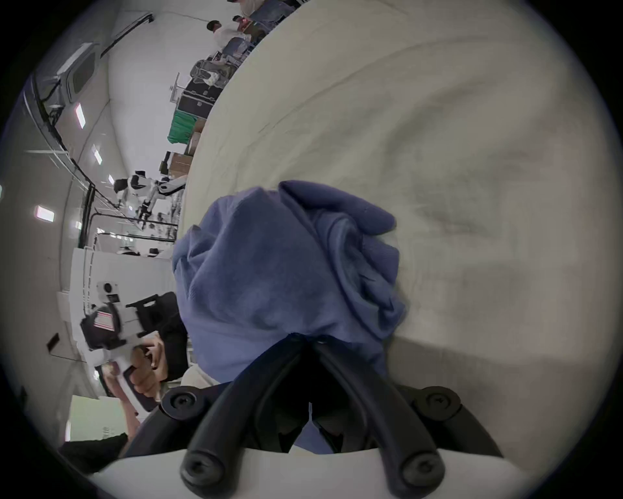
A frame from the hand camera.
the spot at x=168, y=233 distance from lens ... 144.9 inches
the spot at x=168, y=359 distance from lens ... 33.6 inches
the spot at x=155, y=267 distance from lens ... 65.7 inches
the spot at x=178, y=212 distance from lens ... 113.3 inches
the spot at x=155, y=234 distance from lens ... 137.8 inches
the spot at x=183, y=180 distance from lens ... 86.6 inches
